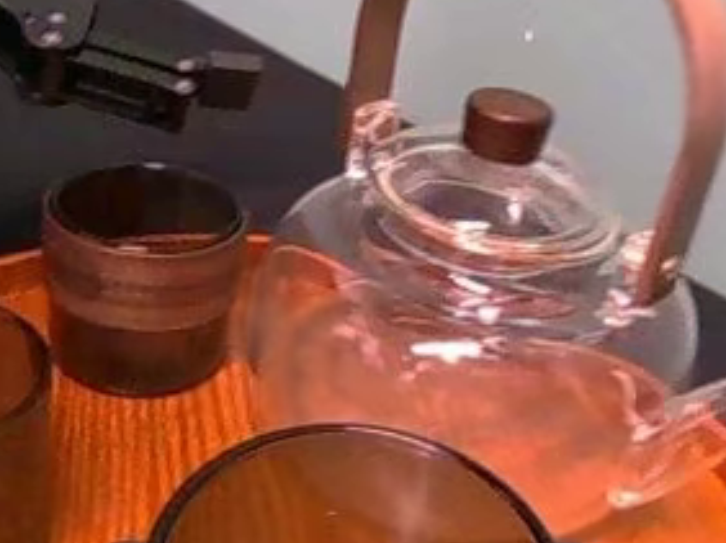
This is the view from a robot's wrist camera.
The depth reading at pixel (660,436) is 29.2 centimetres.
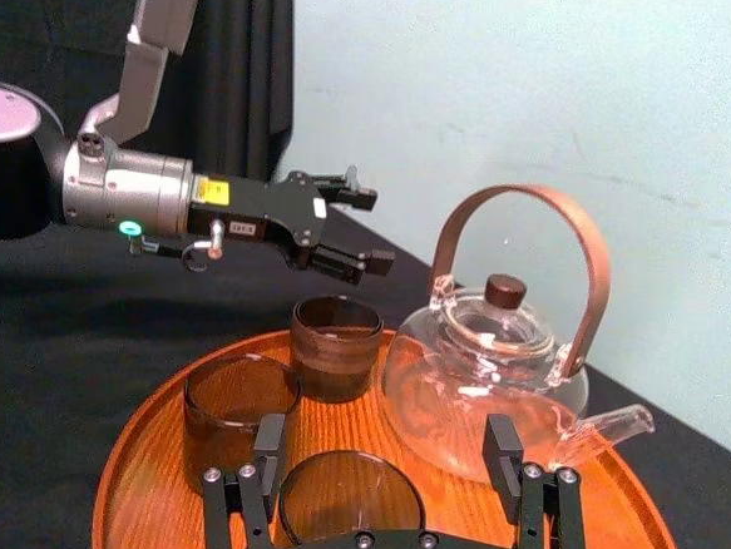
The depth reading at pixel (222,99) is 96.8 centimetres.
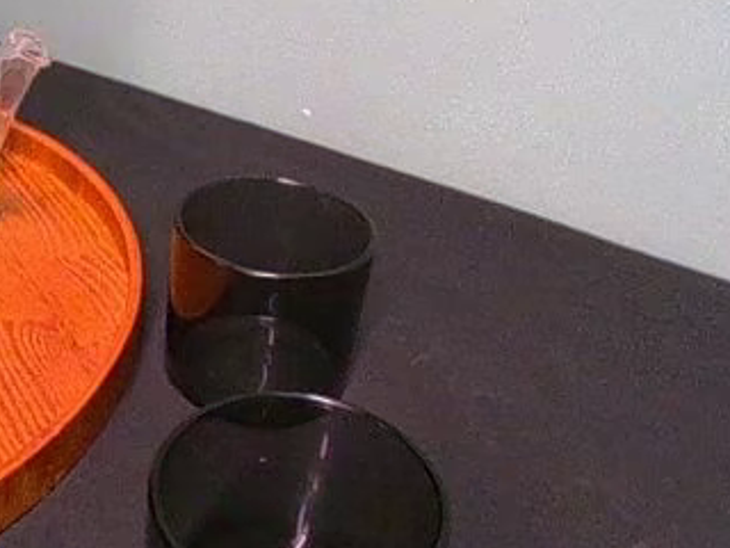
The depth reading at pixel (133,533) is 24.8 centimetres.
